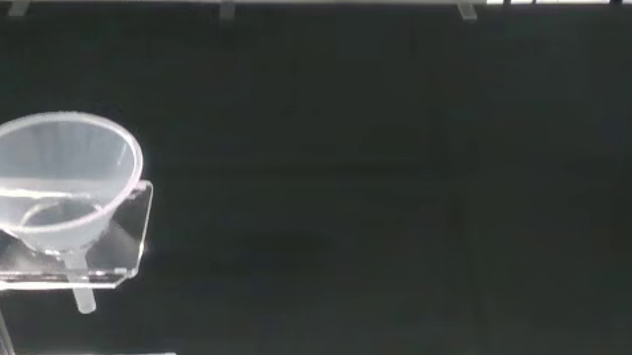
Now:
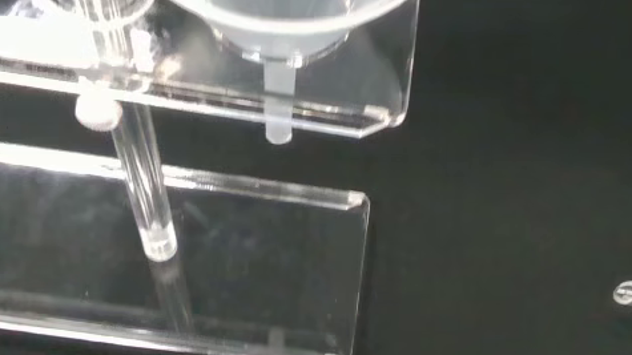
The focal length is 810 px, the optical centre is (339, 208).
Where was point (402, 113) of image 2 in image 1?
[135, 268]
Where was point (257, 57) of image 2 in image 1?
[57, 252]
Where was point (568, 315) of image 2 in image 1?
out of view
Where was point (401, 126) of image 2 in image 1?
[203, 305]
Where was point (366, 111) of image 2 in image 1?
[115, 271]
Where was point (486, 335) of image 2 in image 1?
out of view
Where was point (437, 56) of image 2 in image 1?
[228, 254]
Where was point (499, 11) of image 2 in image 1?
[272, 218]
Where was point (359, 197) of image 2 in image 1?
out of view
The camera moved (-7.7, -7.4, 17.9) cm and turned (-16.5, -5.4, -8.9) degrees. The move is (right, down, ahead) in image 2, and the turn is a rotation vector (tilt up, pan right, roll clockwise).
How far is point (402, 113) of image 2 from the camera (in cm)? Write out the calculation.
Match in image 1: (135, 268)
Lens distortion: small
Corrected for the turn = (135, 268) rotated by (16.5, 5.4, 8.9) degrees = (222, 7)
Disparity in x = 222 - 402 = -180 px
Pixels from centre = 222 - 339 = -117 px
Depth = (focal length * move right - pixels from centre * move ahead) / disparity = (810 * (-7.7) - (-117) * 17.9) / (-180) = (-6237 - (-2094.3)) / (-180) = -4142.7 / (-180) = 23.0 cm
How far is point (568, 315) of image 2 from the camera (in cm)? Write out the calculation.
Match in image 1: out of view, so can't triangulate
Estimated depth: about 39.7 cm
